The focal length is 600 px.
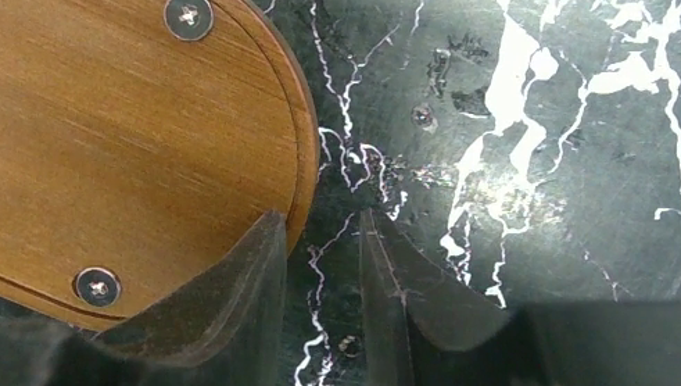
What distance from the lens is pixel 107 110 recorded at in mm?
145

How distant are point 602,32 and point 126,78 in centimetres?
12.6

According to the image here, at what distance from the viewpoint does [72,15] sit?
0.456 ft

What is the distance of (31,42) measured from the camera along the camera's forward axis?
0.141 metres

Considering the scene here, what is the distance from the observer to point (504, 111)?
17.1 centimetres

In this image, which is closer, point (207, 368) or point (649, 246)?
point (207, 368)

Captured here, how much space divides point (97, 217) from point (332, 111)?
2.71 inches

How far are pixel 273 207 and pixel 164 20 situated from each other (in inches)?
2.07

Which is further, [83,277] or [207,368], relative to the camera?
[83,277]

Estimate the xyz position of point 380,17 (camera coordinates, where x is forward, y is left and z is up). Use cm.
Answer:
(16.2, -1.1, 4.8)

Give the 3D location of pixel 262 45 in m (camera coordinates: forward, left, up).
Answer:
(0.141, 0.018, 0.035)

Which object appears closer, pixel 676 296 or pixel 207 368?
pixel 207 368

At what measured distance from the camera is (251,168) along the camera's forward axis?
0.149 meters

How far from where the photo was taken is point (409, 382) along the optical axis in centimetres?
7.4

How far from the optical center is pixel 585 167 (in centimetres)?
17.6

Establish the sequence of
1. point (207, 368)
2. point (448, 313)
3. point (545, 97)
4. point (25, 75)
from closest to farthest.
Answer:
point (207, 368), point (448, 313), point (25, 75), point (545, 97)

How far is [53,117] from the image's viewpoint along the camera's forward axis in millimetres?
146

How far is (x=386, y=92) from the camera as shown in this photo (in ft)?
0.555

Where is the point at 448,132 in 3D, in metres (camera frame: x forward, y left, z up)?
(0.173, -0.031, 0.018)

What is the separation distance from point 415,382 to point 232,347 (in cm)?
2.2

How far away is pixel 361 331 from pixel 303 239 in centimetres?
3.6

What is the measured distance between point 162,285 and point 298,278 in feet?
0.146

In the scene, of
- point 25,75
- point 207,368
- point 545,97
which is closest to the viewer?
point 207,368
